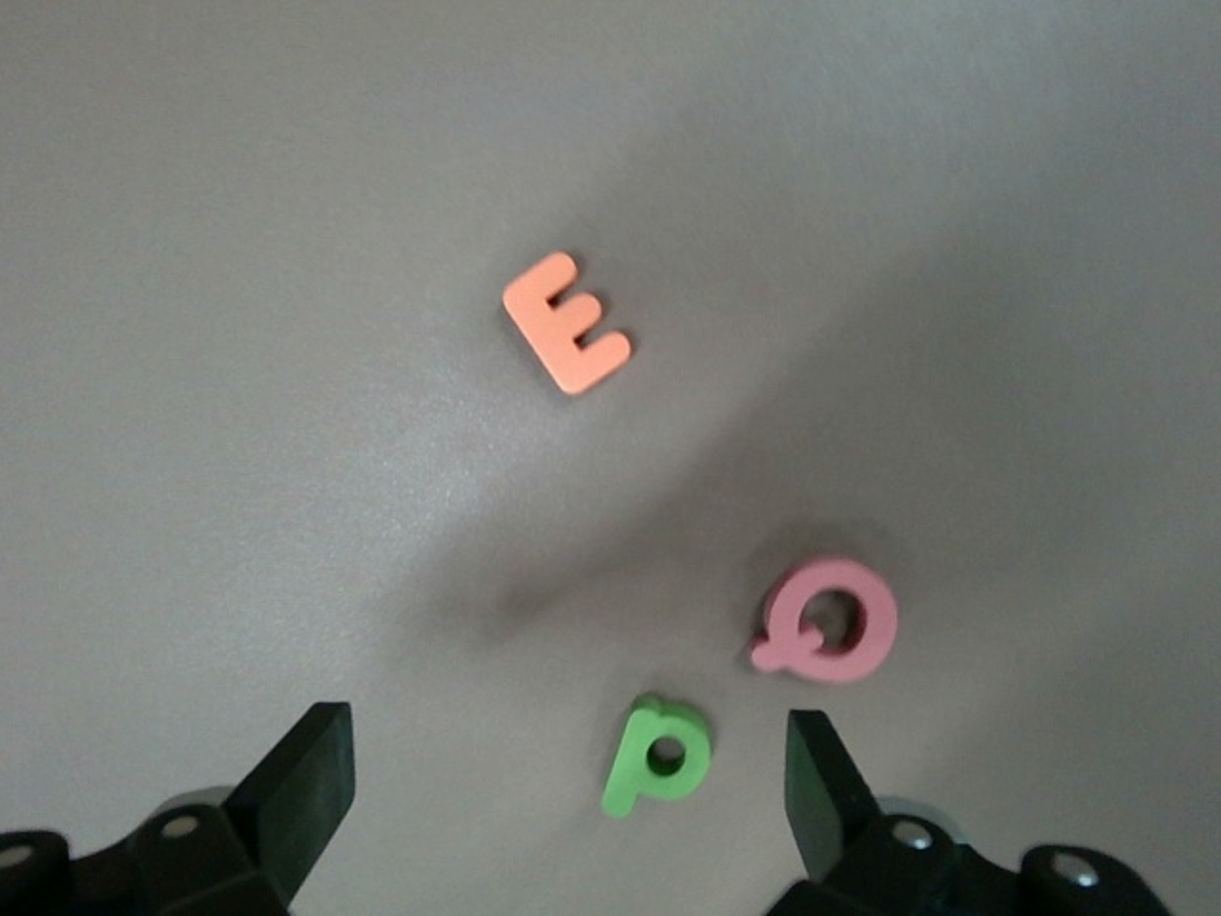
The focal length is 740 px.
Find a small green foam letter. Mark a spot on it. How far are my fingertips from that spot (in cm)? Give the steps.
Where the fingertips would meet: at (570, 745), depth ~ 16.4 cm
Small green foam letter: at (641, 771), depth ~ 19.7 cm
Ahead = object depth - fingertip depth = 19.7 - 16.4 = 3.3 cm
Right of the fingertips ~ 1.7 cm
Down from the fingertips ~ 1.9 cm
Total distance = sqrt(ahead**2 + right**2 + down**2) = sqrt(3.3**2 + 1.7**2 + 1.9**2) = 4.2 cm
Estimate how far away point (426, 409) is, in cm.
19.2
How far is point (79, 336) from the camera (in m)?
0.192
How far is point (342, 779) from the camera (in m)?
0.146
